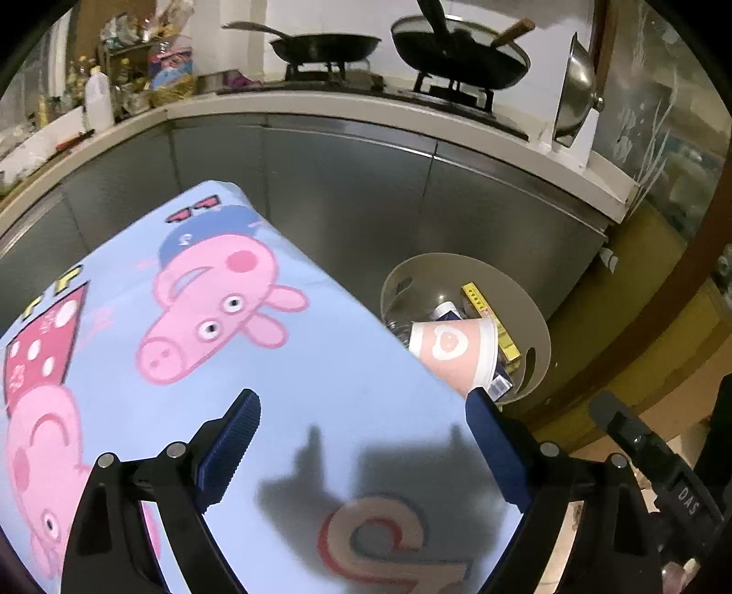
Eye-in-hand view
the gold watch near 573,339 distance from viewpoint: Gold watch not visible.
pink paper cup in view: True.
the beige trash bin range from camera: 30.4 cm.
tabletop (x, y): 348,366
